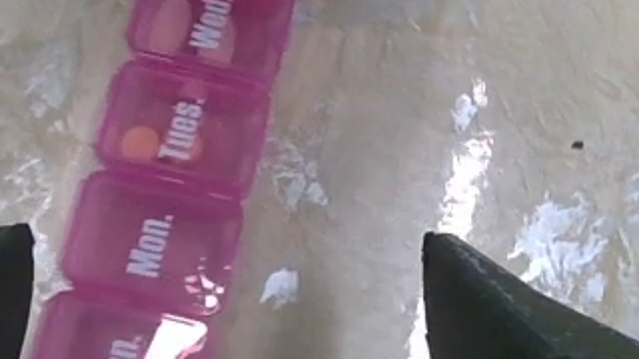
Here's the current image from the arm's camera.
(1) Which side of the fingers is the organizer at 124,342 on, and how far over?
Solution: Roughly 2.4 cm left.
